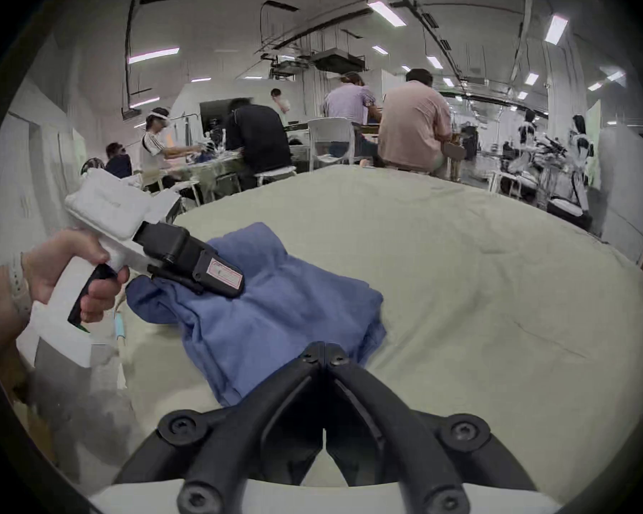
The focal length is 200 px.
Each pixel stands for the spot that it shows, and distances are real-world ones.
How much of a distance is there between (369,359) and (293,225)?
11.52 inches

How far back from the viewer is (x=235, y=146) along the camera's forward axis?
1.134 m

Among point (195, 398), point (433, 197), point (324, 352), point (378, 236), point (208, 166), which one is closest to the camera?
point (324, 352)

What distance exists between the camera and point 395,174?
710 mm

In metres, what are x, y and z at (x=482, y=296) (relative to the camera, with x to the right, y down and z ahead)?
(0.197, 0.049, 0.197)

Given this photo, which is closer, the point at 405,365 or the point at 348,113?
the point at 405,365

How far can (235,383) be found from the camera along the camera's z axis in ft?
0.413

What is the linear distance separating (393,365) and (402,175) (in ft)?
2.389

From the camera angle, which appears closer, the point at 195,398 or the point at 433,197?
the point at 195,398

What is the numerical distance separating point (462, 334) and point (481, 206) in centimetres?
45.8

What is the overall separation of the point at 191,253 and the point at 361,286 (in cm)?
18.0

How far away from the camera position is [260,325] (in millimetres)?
165

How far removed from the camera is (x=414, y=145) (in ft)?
3.319

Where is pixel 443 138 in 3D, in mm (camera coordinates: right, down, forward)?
(807, -790, 1048)

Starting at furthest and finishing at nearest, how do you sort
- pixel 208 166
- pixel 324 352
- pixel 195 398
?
pixel 208 166
pixel 195 398
pixel 324 352

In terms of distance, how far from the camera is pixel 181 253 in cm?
17.0

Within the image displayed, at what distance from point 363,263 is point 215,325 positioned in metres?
0.196

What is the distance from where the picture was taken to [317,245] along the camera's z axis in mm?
321

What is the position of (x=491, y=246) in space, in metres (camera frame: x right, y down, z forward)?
(0.299, -0.017, 0.277)

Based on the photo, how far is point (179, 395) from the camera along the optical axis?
5.24 inches

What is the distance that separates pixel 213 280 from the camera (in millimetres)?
181

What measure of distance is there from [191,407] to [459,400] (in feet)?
0.752

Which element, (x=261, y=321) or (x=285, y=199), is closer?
(x=261, y=321)
